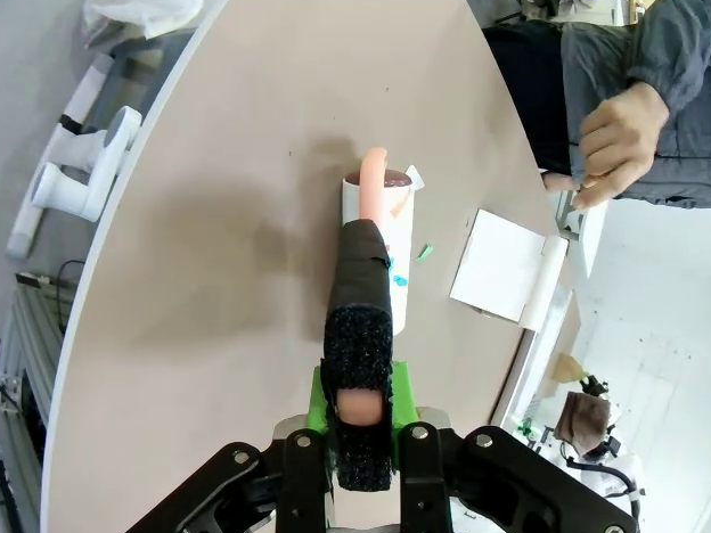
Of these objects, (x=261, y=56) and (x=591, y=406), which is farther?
(x=591, y=406)

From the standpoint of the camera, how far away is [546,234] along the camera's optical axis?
717mm

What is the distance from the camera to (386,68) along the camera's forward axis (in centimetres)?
26.0

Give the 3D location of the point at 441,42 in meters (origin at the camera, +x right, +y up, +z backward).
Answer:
(0.069, 0.184, -0.299)

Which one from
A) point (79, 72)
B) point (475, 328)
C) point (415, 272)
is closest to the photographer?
point (415, 272)

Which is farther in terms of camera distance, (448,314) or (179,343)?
(448,314)

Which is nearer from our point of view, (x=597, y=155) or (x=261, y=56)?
(x=261, y=56)

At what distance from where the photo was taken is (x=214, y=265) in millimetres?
199

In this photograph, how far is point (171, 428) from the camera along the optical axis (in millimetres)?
199

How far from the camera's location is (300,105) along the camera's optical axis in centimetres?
21.4

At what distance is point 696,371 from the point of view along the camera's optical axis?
9.195 feet

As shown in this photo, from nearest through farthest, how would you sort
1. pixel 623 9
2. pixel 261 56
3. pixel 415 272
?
pixel 261 56, pixel 415 272, pixel 623 9

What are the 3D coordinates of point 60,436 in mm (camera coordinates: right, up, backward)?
(-139, -78, -146)

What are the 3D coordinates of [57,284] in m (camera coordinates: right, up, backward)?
(-0.703, -0.033, -0.795)

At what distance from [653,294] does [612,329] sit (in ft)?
1.822

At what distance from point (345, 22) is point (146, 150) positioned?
143 millimetres

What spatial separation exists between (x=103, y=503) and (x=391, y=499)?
0.401 meters

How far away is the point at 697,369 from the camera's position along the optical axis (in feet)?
9.192

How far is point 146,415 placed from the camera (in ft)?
0.603

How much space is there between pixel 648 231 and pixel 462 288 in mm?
3916

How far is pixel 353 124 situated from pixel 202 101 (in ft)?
0.351

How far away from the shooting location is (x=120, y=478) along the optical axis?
17.6 centimetres

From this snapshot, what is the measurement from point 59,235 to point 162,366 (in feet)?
2.772
